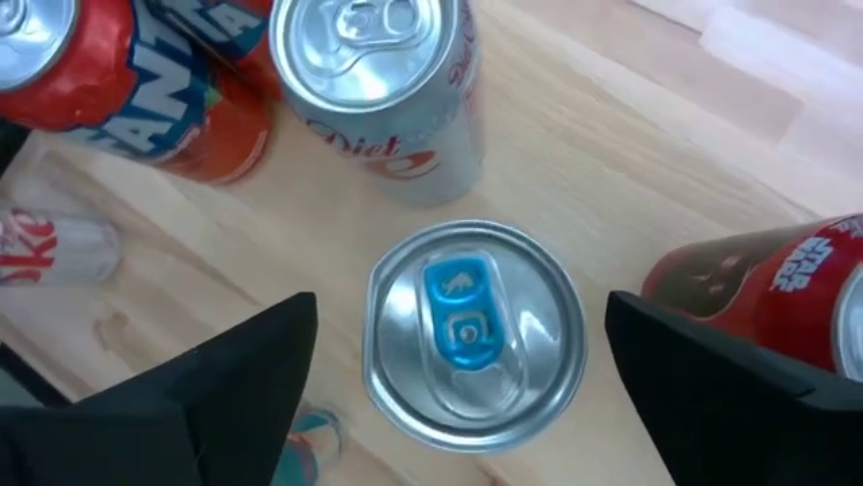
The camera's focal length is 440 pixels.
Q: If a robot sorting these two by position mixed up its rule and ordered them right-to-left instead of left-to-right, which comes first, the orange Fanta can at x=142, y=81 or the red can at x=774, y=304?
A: the red can
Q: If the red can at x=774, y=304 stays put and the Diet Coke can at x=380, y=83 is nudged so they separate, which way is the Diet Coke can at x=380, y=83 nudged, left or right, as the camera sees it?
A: left
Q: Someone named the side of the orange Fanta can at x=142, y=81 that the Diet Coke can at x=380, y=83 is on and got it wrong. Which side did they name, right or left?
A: left
